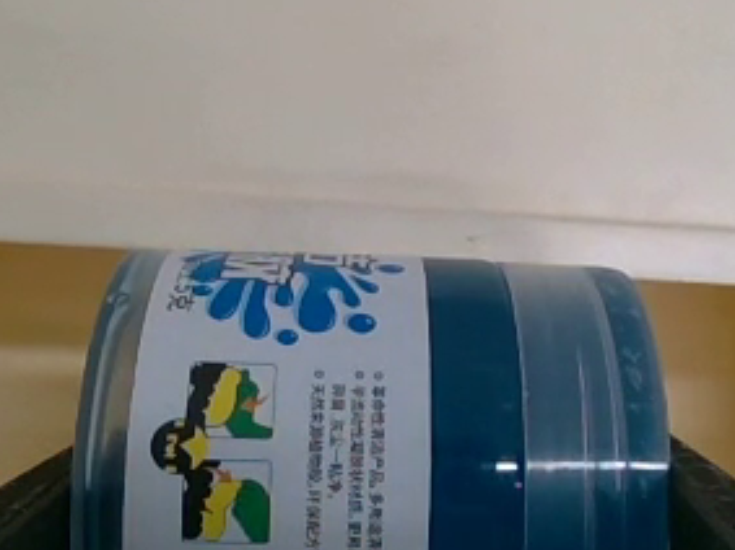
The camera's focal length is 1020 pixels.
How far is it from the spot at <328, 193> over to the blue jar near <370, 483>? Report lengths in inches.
2.7 in.
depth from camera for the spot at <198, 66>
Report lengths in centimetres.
17.2 cm.
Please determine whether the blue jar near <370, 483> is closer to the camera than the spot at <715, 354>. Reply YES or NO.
YES.
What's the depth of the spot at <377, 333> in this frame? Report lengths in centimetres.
12.4 cm.
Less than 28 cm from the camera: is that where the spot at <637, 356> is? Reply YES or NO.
YES.
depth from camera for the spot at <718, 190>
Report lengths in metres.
0.179 m.
